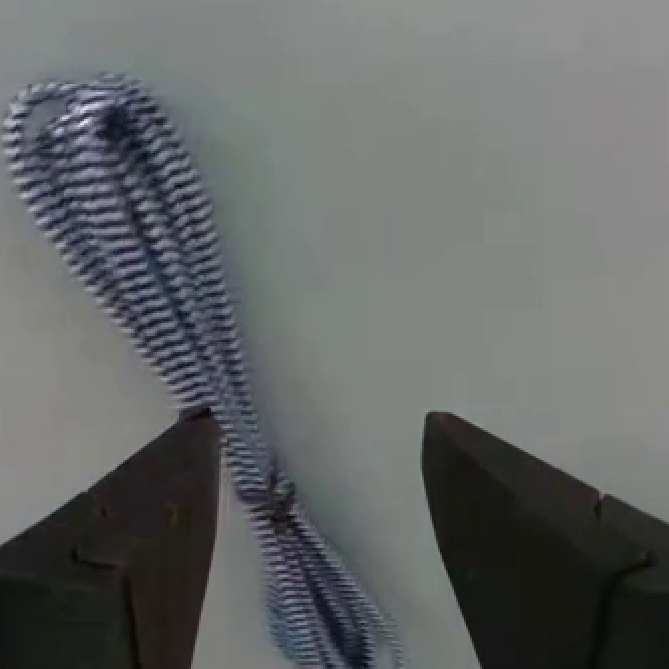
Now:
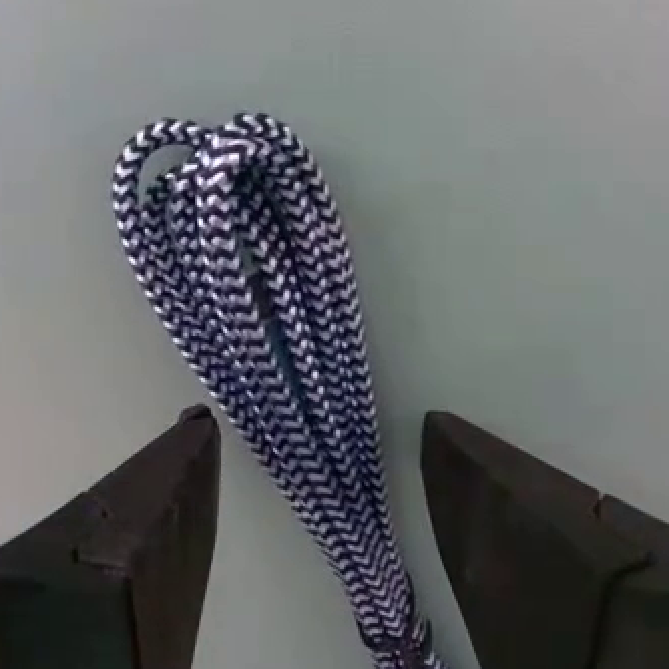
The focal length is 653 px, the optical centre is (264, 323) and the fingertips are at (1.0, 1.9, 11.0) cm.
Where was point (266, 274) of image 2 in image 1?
[135, 203]
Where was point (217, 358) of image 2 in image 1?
[109, 283]
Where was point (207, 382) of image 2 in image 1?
[111, 311]
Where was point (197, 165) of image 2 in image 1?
[71, 115]
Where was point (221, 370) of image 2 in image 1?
[114, 293]
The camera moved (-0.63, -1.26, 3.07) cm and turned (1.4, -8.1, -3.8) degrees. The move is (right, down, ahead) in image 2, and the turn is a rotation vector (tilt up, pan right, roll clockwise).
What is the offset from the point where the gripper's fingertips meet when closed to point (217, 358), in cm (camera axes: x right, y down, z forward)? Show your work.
Match in image 1: (109, 283)
Lens distortion: small
With the camera's turn undone = (109, 283) rotated by (-1.4, 8.1, 3.8) degrees = (206, 293)
Parallax in y = 293 - 358 = -65 px
Pixels from centre = 293 - 323 = -30 px
Depth = (focal length * move down - pixels from centre * move ahead) / parallax = (653 * (-1.26) - (-30) * 3.07) / (-65) = (-822.78 - (-92.1)) / (-65) = -730.68 / (-65) = 11.2 cm
Right of the camera = (x - centre x) * depth / focal length = (217 - 264) * 11.2 / 653 = -0.8 cm
Down from the camera = (y - centre y) * depth / focal length = (358 - 323) * 11.2 / 653 = 0.6 cm
From the fingertips = (right, down, depth) - fingertips = (-0.8, 0.6, 11.2) - (1.0, 1.9, 11.0) = (-1.8, -1.3, 0.2) cm
Between the fingers? maybe
